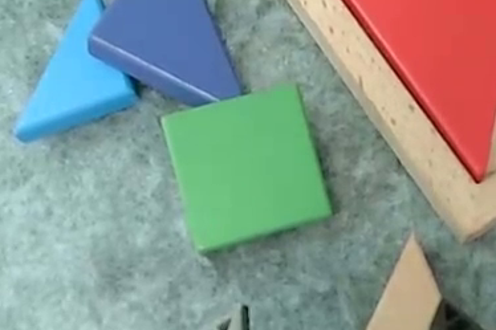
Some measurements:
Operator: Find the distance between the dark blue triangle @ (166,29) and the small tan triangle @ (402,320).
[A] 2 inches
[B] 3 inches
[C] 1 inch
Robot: [B]
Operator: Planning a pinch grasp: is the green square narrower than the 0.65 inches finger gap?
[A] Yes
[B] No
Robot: [B]
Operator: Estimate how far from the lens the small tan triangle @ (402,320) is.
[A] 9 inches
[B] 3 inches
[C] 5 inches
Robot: [C]
